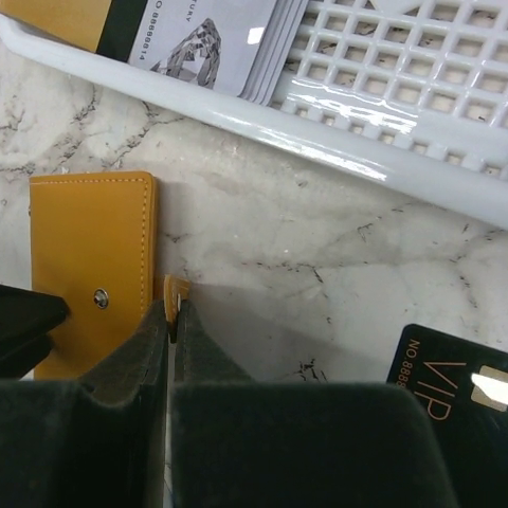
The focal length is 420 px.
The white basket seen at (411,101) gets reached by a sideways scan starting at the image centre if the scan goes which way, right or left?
right
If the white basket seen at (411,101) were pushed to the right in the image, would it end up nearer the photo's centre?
no
